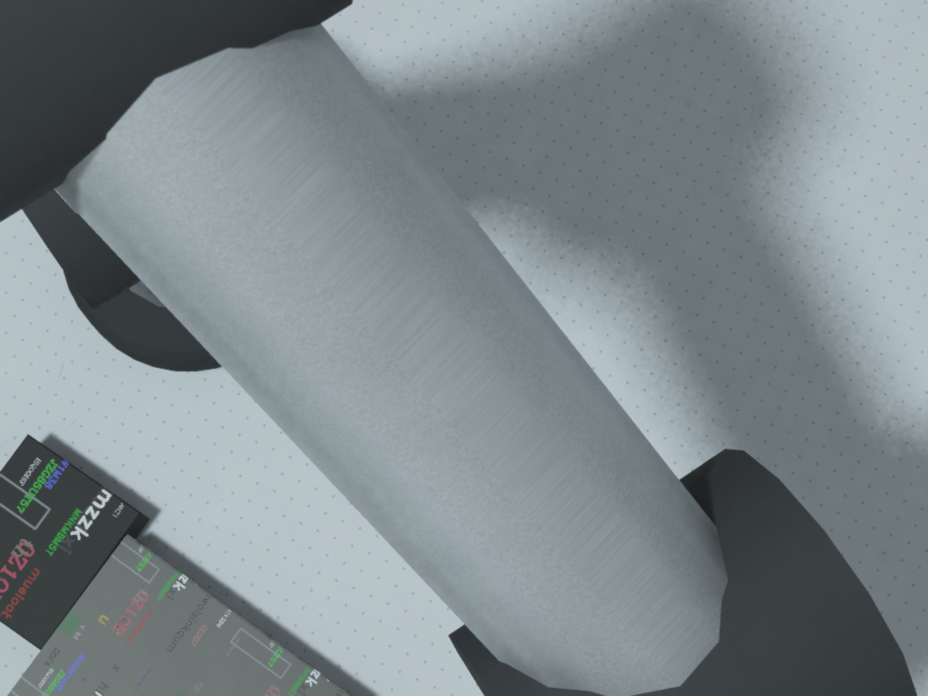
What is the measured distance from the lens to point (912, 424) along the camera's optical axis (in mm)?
945

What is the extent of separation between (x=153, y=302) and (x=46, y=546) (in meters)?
0.13

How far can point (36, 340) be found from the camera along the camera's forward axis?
95.4 centimetres

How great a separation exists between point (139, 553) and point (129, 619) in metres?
0.03

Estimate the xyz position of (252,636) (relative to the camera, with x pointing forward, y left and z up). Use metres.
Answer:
(0.892, 0.103, -0.140)

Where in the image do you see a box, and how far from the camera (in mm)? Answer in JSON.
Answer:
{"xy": [53, 537], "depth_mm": 905}

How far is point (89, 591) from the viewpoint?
2.940 ft

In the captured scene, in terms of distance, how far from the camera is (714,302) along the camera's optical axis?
37.74 inches

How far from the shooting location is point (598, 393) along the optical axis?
19.09 inches

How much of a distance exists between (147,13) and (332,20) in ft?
2.05

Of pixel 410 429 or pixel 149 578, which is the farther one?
pixel 149 578

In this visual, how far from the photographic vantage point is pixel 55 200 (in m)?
0.74

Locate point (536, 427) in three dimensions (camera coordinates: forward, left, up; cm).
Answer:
(46.0, -1.8, -2.0)

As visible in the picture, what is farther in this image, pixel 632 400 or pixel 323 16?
pixel 632 400

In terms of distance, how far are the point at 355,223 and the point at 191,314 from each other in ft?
0.15

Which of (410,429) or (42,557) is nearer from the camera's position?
(410,429)

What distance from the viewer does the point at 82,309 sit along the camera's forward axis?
92.4 centimetres

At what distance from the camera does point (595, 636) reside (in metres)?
0.49
